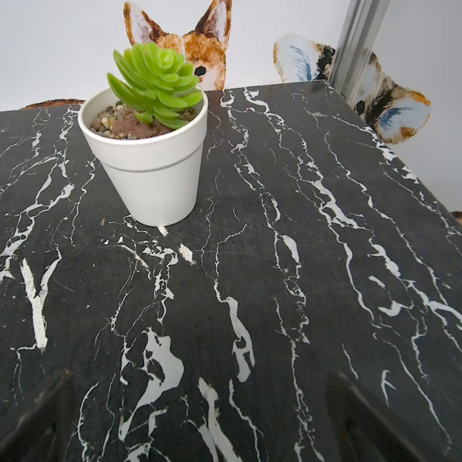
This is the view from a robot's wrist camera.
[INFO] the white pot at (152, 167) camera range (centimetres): 17.4
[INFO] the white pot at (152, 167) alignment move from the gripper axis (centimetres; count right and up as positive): -3.5, 4.7
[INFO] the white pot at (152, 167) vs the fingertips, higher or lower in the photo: higher
